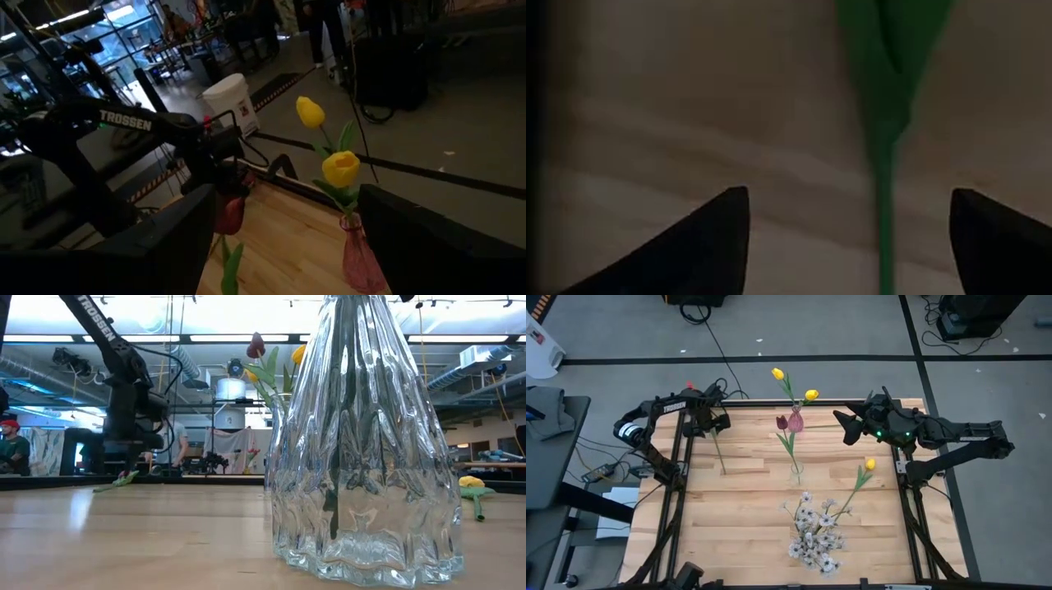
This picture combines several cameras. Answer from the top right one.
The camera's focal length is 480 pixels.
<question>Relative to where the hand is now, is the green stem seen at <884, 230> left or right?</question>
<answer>right</answer>
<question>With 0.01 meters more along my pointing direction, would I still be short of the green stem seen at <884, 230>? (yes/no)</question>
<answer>Yes.</answer>
